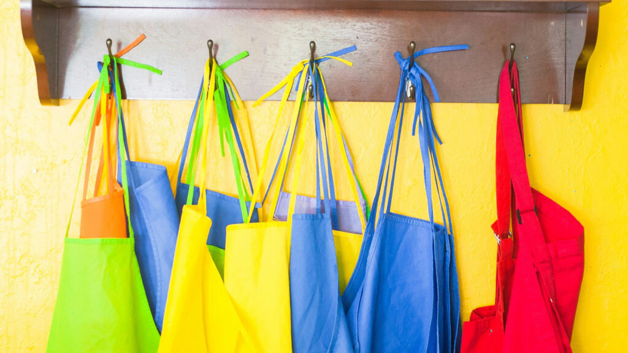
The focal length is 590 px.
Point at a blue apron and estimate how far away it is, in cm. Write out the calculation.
Pixel: (317, 260)
Opposite edges: (314, 64), (317, 350)
Size in the image = √((317 − 314)² + (350 − 64)²) = 286 px
True size ≈ 70.8 cm
Depth = focal length × true size / size in the image = 590 × 70.8 / 286 = 146.1 cm
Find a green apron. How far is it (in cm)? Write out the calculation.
Pixel: (102, 279)
Opposite edges: (99, 352), (111, 57)
Size in the image = √((111 − 99)² + (352 − 57)²) = 295 px
True size ≈ 69.7 cm
Depth = focal length × true size / size in the image = 590 × 69.7 / 295 = 139.4 cm
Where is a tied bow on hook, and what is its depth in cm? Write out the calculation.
Pixel: (419, 90)
Opposite edges: (413, 42), (430, 144)
Size in the image = √((430 − 413)² + (144 − 42)²) = 103 px
True size ≈ 26.9 cm
Depth = focal length × true size / size in the image = 590 × 26.9 / 103 = 154.1 cm
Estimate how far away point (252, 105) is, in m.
1.556
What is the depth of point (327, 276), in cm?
146.4
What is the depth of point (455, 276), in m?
1.545
